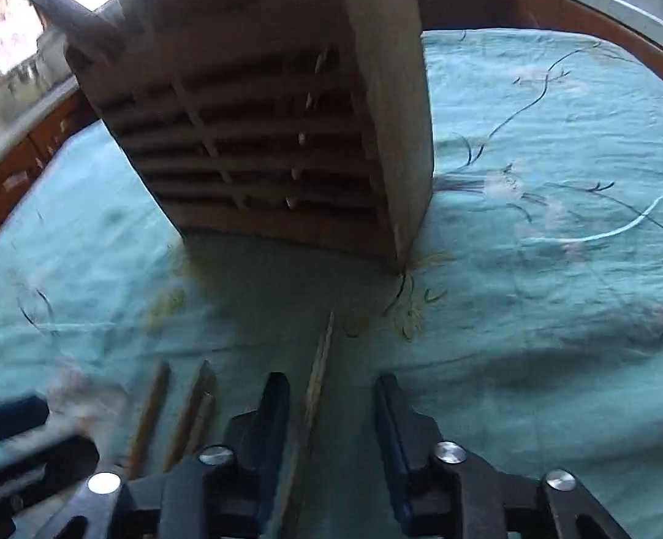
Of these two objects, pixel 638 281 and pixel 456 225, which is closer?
pixel 638 281

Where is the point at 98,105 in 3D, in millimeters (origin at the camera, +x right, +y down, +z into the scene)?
(-113, -82, 147)

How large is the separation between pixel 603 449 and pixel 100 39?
0.816 ft

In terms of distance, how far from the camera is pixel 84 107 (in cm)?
108.4

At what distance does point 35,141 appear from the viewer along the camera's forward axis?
0.884 meters

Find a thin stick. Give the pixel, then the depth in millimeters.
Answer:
[314, 394], 129 millimeters

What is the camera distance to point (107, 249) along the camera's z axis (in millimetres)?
229

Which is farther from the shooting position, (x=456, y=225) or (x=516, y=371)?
(x=456, y=225)

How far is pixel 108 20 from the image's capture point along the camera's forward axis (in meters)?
0.119

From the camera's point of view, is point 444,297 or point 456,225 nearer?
point 444,297

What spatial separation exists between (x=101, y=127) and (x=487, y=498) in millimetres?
597

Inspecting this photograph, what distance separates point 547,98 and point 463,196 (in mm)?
137

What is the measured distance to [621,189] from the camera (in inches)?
5.96

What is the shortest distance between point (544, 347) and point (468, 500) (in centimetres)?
7.6

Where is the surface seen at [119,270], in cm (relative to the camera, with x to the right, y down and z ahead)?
(-13.1, 0.0, 20.8)

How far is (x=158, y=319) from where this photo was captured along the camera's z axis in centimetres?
17.2

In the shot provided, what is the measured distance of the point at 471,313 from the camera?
5.26 inches

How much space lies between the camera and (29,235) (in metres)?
0.302
